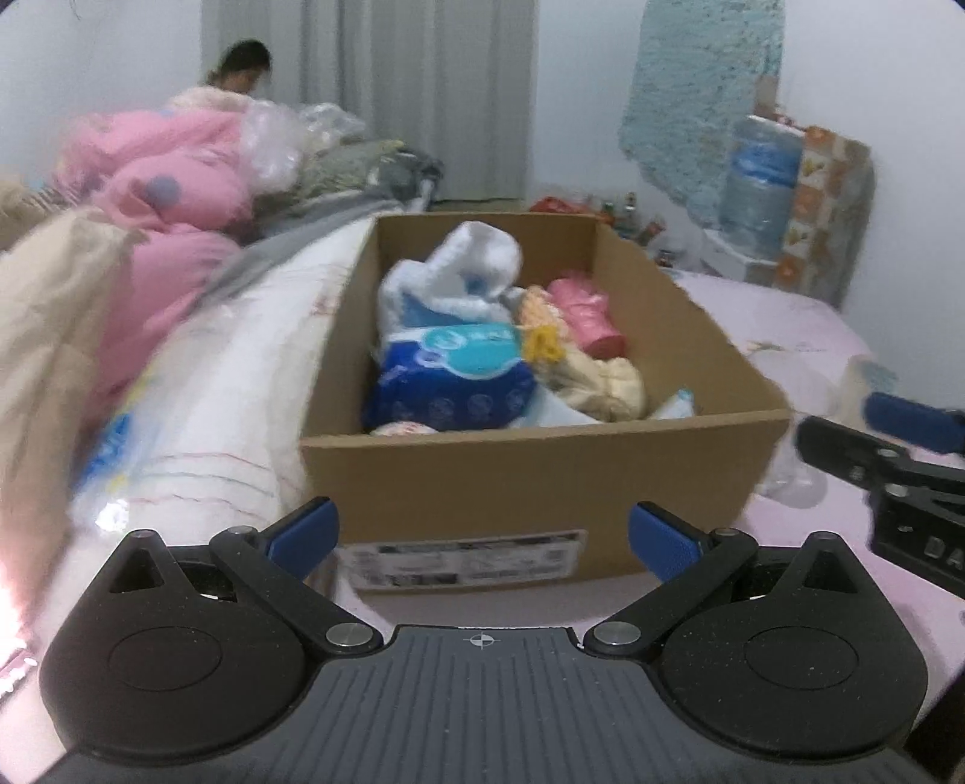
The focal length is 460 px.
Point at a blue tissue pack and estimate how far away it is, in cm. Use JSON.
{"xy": [460, 377], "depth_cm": 28.6}
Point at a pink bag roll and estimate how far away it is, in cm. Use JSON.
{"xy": [584, 306], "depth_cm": 39.5}
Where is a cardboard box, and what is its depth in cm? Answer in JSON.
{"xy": [494, 507], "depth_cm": 17.8}
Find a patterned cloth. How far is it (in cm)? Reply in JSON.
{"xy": [705, 53], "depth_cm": 131.1}
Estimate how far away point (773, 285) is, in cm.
101.2
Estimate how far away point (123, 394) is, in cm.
23.6
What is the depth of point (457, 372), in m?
0.286
